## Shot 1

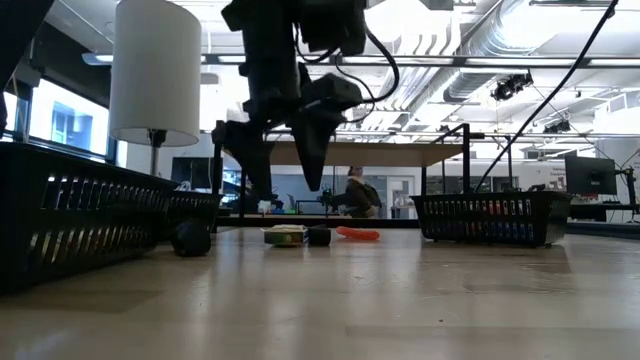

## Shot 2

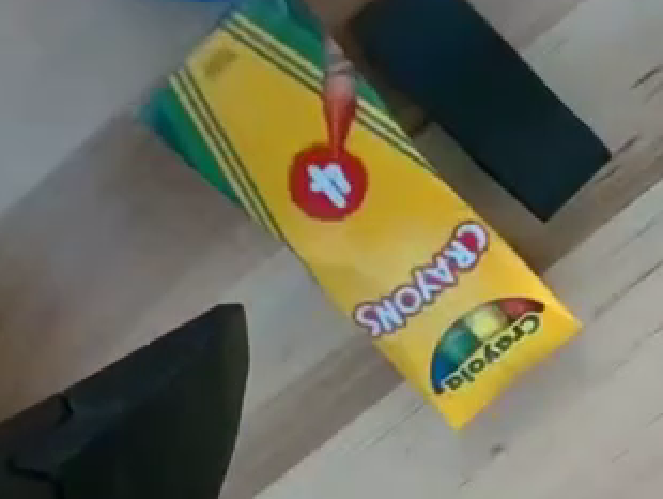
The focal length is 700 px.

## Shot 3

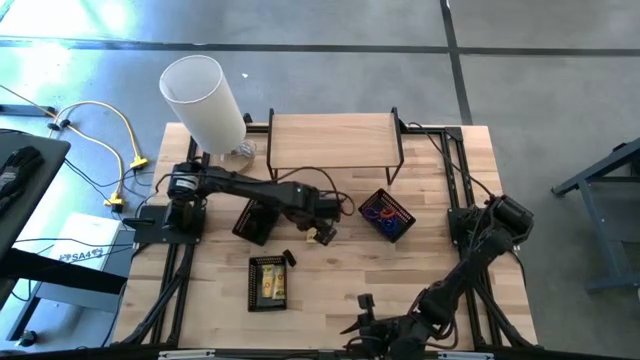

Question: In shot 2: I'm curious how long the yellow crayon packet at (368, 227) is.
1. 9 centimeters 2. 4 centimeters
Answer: 1. 9 centimeters

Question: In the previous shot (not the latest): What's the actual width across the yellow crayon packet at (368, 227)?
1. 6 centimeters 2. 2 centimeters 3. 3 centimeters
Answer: 3. 3 centimeters

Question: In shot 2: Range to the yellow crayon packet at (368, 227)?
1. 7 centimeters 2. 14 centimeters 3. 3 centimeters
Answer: 2. 14 centimeters

